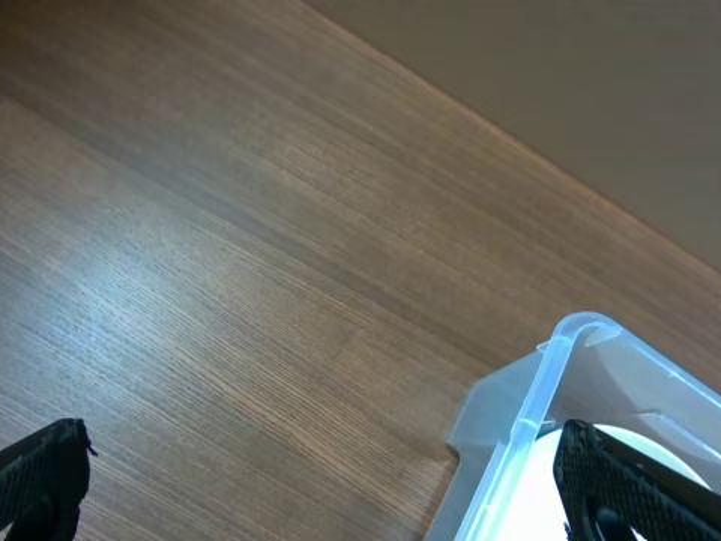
**distance from camera to the surface at (134, 23)? Roughly is fine. Reply in plain English.**
Its depth is about 0.45 meters.

**distance from camera to the surface at (616, 167)? Roughly is fine. Reply in plain English.**
Its depth is about 0.49 meters.

**distance from camera to the surface at (529, 172)? Roughly is fine. Reply in plain English.**
Its depth is about 0.51 meters.

**distance from camera to the surface at (182, 226)? Roughly is fine. Reply in plain English.**
Its depth is about 0.39 meters.

